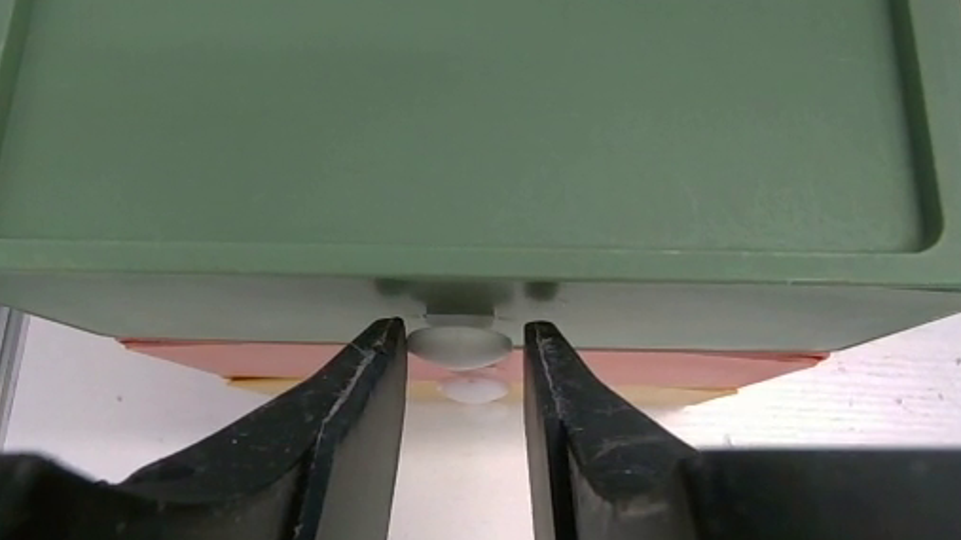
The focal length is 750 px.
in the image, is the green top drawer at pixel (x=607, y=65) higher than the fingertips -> Yes.
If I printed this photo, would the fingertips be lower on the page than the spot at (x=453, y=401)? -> No.
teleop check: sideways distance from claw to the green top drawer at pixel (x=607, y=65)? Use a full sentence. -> The side-to-side move that centers the gripper on the green top drawer at pixel (x=607, y=65) is 1.0 inches to the right.
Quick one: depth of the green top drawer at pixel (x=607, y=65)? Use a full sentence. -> The z-distance from the camera to the green top drawer at pixel (x=607, y=65) is 5.1 inches.
